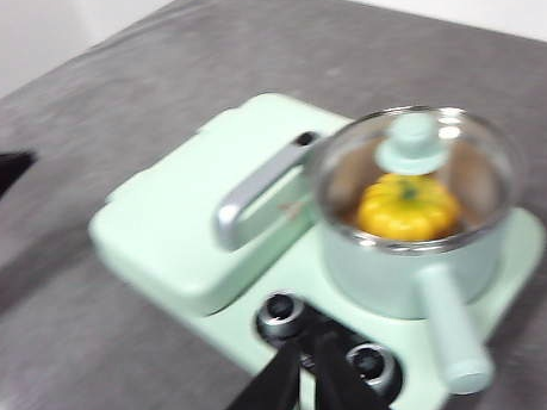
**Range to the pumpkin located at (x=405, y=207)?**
0.431 m

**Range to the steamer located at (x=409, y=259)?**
0.365 m

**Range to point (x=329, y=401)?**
0.090 m

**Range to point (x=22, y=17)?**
1.460 m

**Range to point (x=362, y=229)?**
0.447 m

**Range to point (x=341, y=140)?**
0.444 m

